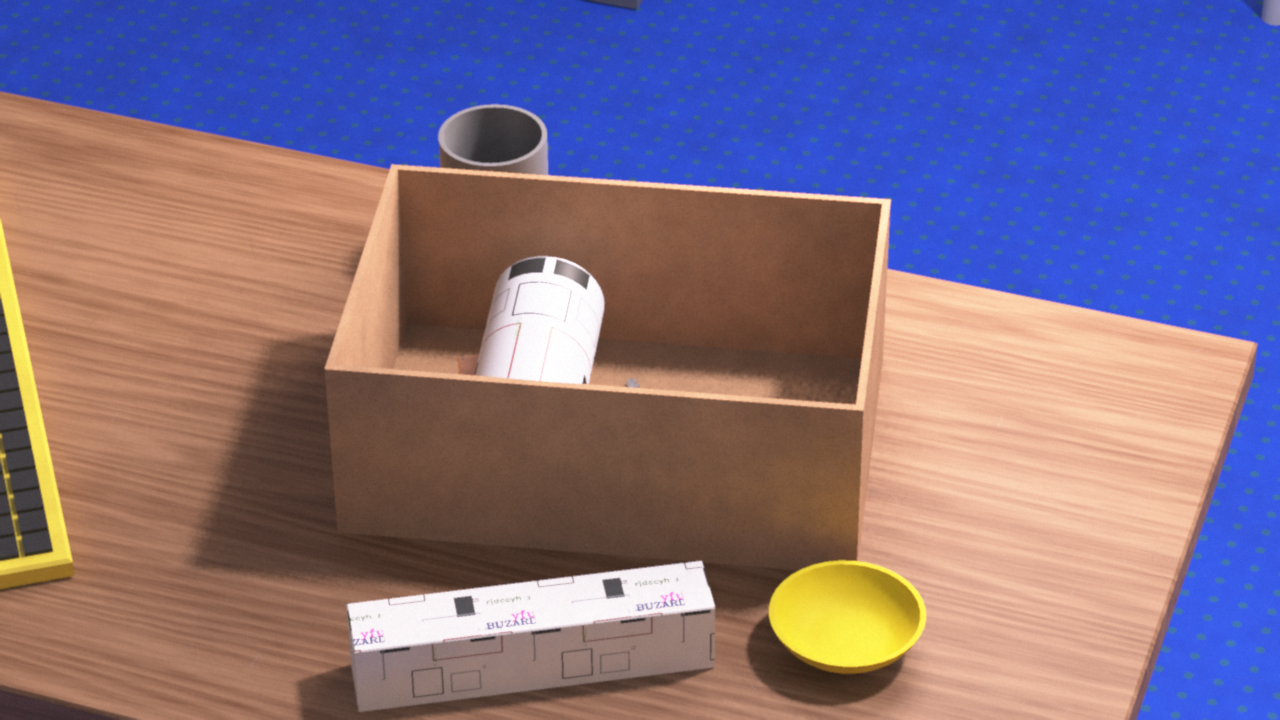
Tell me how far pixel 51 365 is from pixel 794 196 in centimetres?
46.9

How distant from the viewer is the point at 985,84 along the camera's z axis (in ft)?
11.826

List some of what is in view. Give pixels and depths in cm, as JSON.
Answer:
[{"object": "bowl", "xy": [847, 616], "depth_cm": 192.9}]

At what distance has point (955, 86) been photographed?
360.2 cm

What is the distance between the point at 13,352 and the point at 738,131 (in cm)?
152.9

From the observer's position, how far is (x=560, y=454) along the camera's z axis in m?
1.936

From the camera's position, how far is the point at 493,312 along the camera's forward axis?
2029 mm

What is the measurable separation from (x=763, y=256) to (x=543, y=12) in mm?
1682

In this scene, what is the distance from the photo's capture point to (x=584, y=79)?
11.867 feet

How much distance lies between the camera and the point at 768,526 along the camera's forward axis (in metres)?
1.949

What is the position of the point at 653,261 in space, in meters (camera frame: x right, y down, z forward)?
(0.008, -0.060, 2.090)

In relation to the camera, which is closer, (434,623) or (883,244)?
(434,623)

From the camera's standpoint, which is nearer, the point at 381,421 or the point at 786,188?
the point at 381,421

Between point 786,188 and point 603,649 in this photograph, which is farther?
point 786,188

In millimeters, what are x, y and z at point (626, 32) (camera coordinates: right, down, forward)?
(-14, -350, 3688)

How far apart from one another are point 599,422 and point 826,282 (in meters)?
0.228

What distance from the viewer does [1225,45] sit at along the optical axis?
3.660m

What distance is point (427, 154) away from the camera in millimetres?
3511
